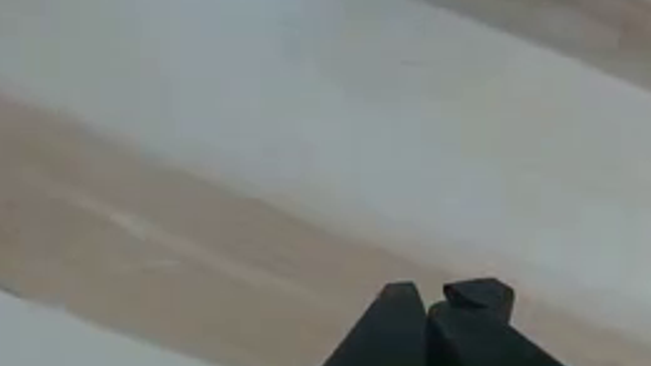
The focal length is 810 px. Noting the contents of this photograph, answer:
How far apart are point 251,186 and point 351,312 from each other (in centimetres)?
3.5

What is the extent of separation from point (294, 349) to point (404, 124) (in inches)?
2.17

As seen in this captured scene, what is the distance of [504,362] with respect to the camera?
0.08 meters

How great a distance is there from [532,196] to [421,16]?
0.156 feet

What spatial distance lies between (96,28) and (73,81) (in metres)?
0.01

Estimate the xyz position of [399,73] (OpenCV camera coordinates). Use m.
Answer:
(0.017, -0.024, 0.182)

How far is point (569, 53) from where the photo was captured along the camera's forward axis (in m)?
0.18

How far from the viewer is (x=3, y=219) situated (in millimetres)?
174

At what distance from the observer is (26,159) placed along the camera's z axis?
17.5 cm

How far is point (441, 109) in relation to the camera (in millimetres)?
182

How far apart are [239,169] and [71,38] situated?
0.05 m

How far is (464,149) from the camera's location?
0.599 feet

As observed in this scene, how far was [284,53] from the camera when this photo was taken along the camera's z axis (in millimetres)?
180

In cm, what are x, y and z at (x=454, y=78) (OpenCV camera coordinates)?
(2.9, -2.3, 18.3)

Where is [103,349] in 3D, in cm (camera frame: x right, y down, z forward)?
(-4.7, 3.5, 17.5)

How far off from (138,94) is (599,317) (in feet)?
0.38

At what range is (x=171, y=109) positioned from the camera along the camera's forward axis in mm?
178

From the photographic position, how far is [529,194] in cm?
18.3
